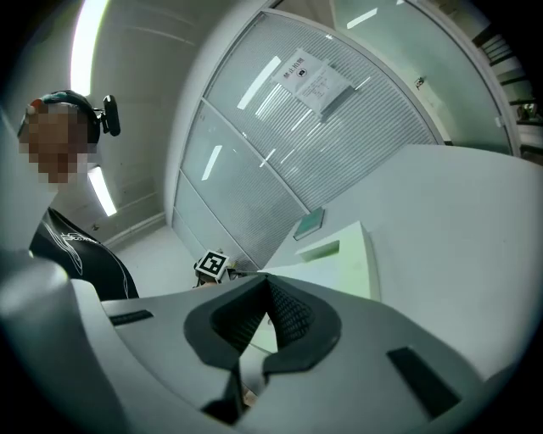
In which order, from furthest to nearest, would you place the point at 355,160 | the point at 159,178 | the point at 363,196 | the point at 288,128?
1. the point at 159,178
2. the point at 288,128
3. the point at 355,160
4. the point at 363,196

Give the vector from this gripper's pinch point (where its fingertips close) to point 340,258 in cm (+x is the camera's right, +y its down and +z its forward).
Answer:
(15.4, 4.1, 13.4)

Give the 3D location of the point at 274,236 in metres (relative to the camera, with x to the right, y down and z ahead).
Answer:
(0.046, 0.237, 1.363)

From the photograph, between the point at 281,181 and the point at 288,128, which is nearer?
the point at 288,128

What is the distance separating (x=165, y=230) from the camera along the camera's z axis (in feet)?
10.25

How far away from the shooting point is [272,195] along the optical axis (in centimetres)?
115.7

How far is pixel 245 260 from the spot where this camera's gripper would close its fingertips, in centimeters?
190.8

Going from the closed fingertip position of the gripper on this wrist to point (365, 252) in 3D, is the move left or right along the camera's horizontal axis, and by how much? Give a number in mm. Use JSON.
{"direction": "right", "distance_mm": 183}

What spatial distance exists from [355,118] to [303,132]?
359 millimetres

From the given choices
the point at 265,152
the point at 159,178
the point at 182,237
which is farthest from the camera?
the point at 182,237

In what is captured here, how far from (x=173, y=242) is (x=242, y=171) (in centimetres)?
335.0

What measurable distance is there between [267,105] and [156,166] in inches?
111.14

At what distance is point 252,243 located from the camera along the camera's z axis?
1.60m

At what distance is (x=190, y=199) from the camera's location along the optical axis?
1.93m

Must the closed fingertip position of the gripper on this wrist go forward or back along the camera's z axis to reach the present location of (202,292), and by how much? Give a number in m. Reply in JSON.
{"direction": "back", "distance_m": 0.033}

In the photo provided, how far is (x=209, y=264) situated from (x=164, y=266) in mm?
3837

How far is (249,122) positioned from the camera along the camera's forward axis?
37.23 inches

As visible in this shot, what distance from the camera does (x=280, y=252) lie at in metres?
0.77

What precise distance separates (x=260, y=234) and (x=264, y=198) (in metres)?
0.45

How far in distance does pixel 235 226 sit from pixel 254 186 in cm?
66.1

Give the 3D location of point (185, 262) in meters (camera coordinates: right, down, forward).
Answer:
(-2.351, 1.343, 3.061)

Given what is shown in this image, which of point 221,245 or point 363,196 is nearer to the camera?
point 363,196

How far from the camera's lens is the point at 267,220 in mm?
1317

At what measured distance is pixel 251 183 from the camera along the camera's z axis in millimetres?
1213

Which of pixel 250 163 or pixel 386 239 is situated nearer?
pixel 386 239

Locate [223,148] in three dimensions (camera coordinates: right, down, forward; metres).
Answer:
(-0.480, -0.675, 1.198)

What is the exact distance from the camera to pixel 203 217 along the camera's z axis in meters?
1.95
